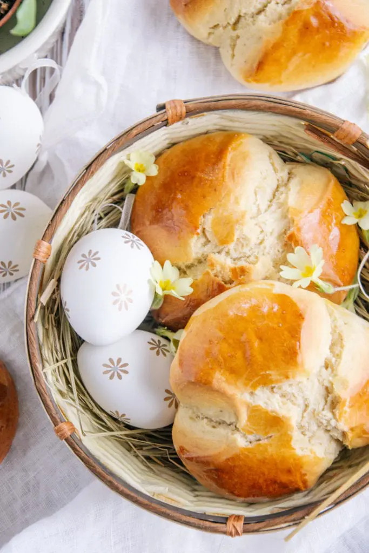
Prompt: What's the minimum gripper opening that fits around the white egg @ <107, 284>?
[A] 4.5 cm
[B] 8.6 cm
[C] 2.3 cm
Response: [A]

Prompt: The yellow primrose flower @ <169, 282> — how wide is it in reality?
[A] 1.2 cm
[B] 2.3 cm
Response: [B]

Prompt: how far away is the yellow primrose flower @ <169, 282> from the golden brown bread roll @ <239, 216>
[A] 2.5 cm
[B] 4.8 cm
Response: [B]

Prompt: What's the distance to the yellow primrose flower @ <169, 282> from the camera position?
[A] 21.0 cm
[B] 42.5 cm
Response: [B]

Prompt: how long is the golden brown bread roll @ <239, 216> actually, not in the image
[A] 11.4 cm
[B] 7.8 cm
Response: [A]

